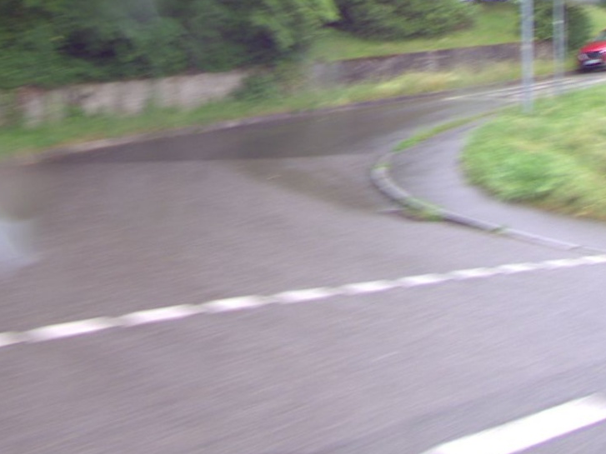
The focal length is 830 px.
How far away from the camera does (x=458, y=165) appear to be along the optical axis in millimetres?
14412

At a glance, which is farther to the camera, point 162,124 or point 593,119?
point 162,124

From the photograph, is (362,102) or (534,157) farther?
(362,102)

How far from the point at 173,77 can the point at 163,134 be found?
132 inches

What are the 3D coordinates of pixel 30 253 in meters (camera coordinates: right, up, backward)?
(-2.55, -0.24, -7.64)

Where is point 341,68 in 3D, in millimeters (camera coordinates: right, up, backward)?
(1267, 5075, -27335)

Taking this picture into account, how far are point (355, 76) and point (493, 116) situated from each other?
11.9m

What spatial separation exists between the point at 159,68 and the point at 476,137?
10.4 m

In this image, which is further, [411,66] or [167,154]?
[411,66]

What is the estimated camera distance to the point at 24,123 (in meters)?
17.5

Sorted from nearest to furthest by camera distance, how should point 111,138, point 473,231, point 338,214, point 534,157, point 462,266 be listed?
point 462,266 < point 473,231 < point 338,214 < point 534,157 < point 111,138

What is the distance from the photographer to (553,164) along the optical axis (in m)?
12.3

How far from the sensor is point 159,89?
2198 centimetres

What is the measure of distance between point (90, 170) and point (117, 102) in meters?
6.98

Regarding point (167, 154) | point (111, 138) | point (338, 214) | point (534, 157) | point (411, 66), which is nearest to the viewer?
point (338, 214)

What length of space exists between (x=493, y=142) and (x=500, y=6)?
2716 centimetres

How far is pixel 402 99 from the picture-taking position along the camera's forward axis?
2670 centimetres

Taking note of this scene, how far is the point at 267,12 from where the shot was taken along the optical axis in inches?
925

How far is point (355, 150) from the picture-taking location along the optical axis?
17047 mm

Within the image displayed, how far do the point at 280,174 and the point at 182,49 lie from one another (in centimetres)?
1040

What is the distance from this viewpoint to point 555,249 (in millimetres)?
9674

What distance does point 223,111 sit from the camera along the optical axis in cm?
2208

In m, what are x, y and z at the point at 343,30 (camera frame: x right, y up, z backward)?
(1.51, 7.12, -30.79)
